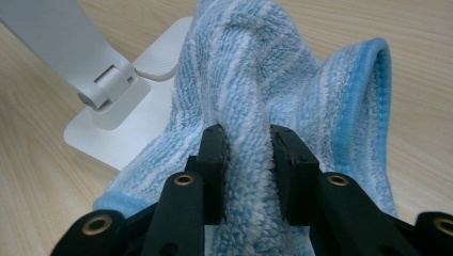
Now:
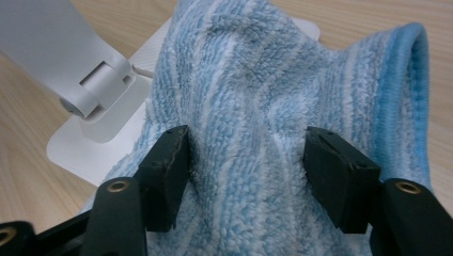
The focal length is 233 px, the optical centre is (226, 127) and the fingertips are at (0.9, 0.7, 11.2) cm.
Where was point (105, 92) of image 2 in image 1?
[113, 89]
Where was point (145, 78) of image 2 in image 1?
[145, 79]
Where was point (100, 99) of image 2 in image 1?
[109, 95]
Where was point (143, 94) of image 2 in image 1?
[143, 92]
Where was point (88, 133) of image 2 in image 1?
[97, 122]
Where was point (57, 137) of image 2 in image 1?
[70, 126]
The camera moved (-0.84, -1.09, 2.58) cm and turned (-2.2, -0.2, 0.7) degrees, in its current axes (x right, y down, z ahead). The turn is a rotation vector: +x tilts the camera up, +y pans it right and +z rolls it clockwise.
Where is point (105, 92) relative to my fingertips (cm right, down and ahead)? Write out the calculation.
In image 1: (113, 89)
Lens distortion: small
Corrected for the turn = (113, 89) rotated by (2.2, 0.2, -0.7) degrees = (113, 81)
Parallax in y = 81 − 92 = -11 px
Pixels from centre = 81 − 127 = -46 px
Depth = (focal length × move down − pixels from centre × move ahead) ÷ parallax = (233 × (-1.09) − (-46) × 2.58) ÷ (-11) = (-253.97 − (-118.68)) ÷ (-11) = -135.29 ÷ (-11) = 12.3 cm
Right of the camera = (x − centre x) × depth ÷ focal length = (105 − 226) × 12.3 ÷ 233 = -6.4 cm
Down from the camera = (y − centre y) × depth ÷ focal length = (92 − 127) × 12.3 ÷ 233 = -1.8 cm
From the fingertips = (right, down, depth) − fingertips = (-6.4, -1.8, 12.3) − (0.9, 0.7, 11.2) = (-7.3, -2.5, 1.1) cm
Between the fingers? no
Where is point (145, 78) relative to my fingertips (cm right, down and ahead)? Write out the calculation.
In image 1: (145, 79)
Lens distortion: small
Corrected for the turn = (145, 79) rotated by (2.2, 0.2, -0.7) degrees = (145, 71)
Parallax in y = 71 − 78 = -7 px, too small to triangulate
Depth ≈ 15.2 cm
Right of the camera = (x − centre x) × depth ÷ focal length = (145 − 226) × 15.2 ÷ 233 = -5.3 cm
Down from the camera = (y − centre y) × depth ÷ focal length = (78 − 127) × 15.2 ÷ 233 = -3.2 cm
From the fingertips = (right, down, depth) − fingertips = (-5.3, -3.2, 15.2) − (0.9, 0.7, 11.2) = (-6.2, -3.9, 4.0) cm
Between the fingers? no
